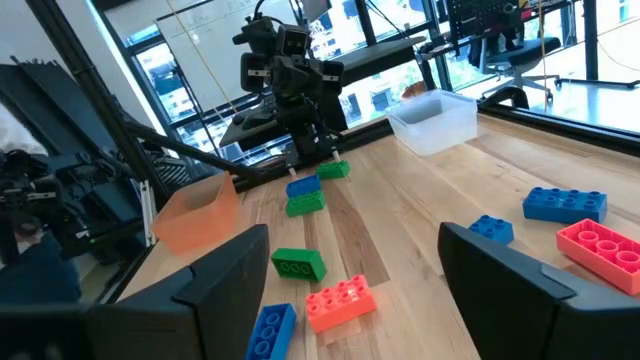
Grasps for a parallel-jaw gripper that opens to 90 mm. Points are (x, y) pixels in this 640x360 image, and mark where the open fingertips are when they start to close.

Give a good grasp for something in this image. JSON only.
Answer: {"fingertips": [[273, 269], [332, 268]]}

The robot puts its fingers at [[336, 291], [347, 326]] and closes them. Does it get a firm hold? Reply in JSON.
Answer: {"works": true}

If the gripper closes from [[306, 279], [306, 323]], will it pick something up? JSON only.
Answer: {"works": false, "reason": "finger_hits_object"}

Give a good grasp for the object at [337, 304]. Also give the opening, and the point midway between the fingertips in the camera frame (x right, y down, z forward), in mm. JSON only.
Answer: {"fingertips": [[301, 325], [380, 289]], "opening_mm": 87, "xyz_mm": [16, 126, 324]}

